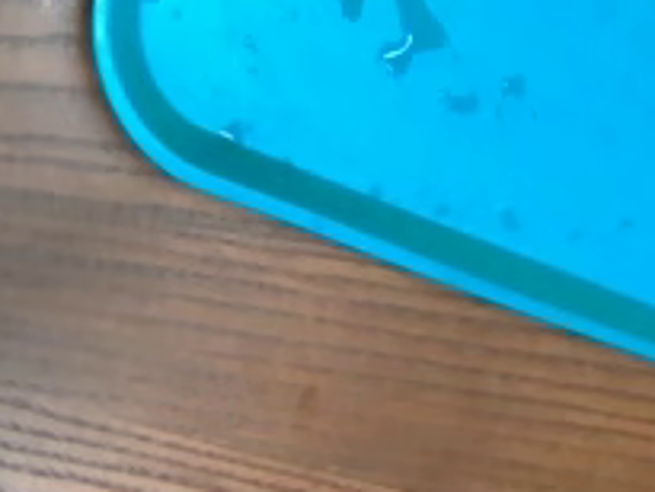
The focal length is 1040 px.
how far is it pixel column 592, row 81 to pixel column 222, row 138
(1) 25.5 cm
(2) 52.2 cm
(3) 12.4 cm
=> 3
How far off is pixel column 222, row 138 from whoever took this picture?
(1) 29.5 cm
(2) 13.4 cm
(3) 43.9 cm
(4) 19.9 cm
=> 1
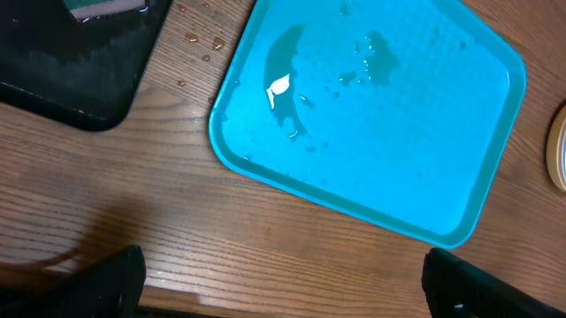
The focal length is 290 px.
how far is it pixel column 259, row 268 to pixel column 170, row 260
(1) 9.6 cm
(2) 17.7 cm
=> 1
How far off is pixel column 259, row 268 from whoever took this picture?
(1) 11.4 cm
(2) 22.7 cm
(3) 16.1 cm
(4) 32.2 cm
=> 4
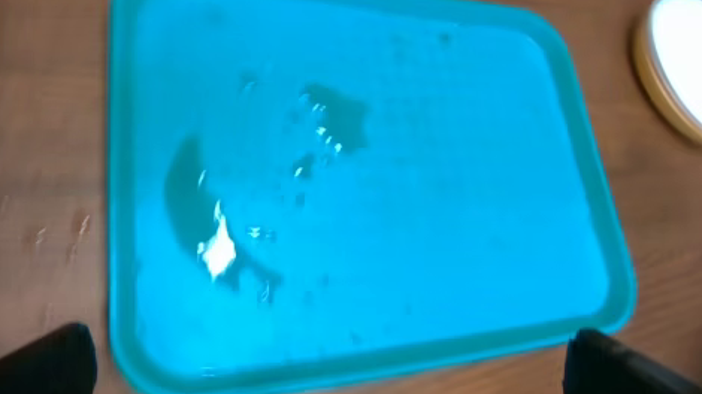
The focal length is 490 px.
how far is it pixel column 41, row 257 to pixel column 6, row 227
=> 2.5 cm
How far off is pixel column 321, row 320 from whoever took this picture?
(1) 17.1 cm
(2) 31.9 cm
(3) 4.9 cm
(4) 9.2 cm
=> 2
